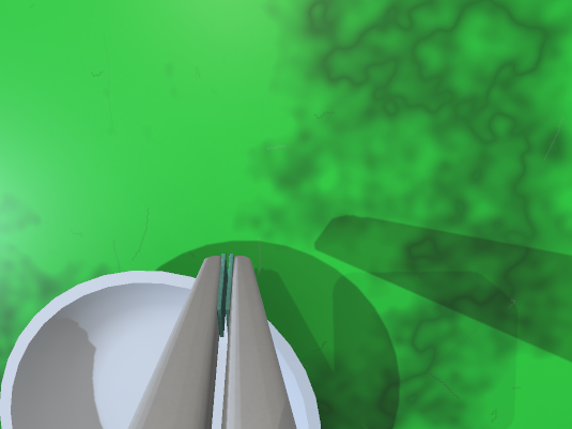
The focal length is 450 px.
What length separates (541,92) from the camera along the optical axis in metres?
0.11

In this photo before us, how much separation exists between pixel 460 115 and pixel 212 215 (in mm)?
68

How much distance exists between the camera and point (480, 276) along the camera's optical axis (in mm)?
120

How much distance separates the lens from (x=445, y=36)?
111 mm

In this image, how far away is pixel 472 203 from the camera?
117mm

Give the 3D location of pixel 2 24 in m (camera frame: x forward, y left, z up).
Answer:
(0.116, 0.075, 0.050)

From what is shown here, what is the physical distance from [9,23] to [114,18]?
0.03 meters

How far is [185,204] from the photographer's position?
0.12m

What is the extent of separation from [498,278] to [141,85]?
106mm

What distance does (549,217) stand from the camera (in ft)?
0.38

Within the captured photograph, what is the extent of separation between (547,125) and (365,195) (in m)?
0.05

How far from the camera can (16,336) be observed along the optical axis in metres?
0.13

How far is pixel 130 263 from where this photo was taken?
0.12m

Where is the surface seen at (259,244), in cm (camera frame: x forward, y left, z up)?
(12.2, 0.7, -0.8)
